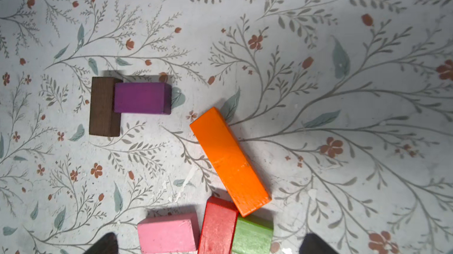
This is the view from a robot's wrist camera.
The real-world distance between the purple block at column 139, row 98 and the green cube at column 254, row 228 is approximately 15.6 centimeters.
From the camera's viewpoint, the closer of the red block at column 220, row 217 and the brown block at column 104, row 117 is the red block.
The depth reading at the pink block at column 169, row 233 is 19.0 centimeters.
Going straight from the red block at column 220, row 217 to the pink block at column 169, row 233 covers 5.4 centimeters.
